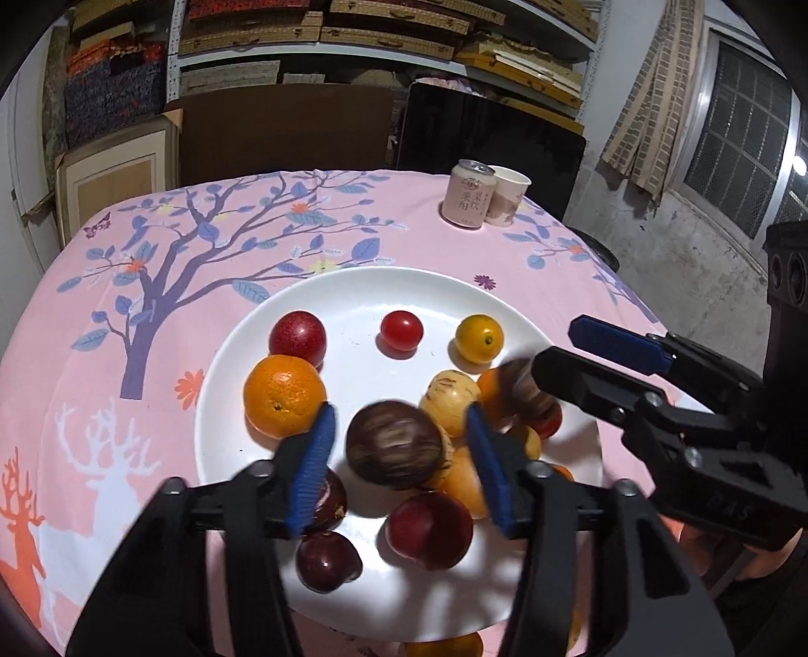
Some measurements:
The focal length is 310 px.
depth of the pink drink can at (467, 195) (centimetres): 38
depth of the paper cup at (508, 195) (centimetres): 41
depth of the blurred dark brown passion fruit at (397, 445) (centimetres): 12
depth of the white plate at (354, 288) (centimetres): 24
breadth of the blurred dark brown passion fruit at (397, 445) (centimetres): 4
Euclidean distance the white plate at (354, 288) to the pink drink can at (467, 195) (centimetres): 24
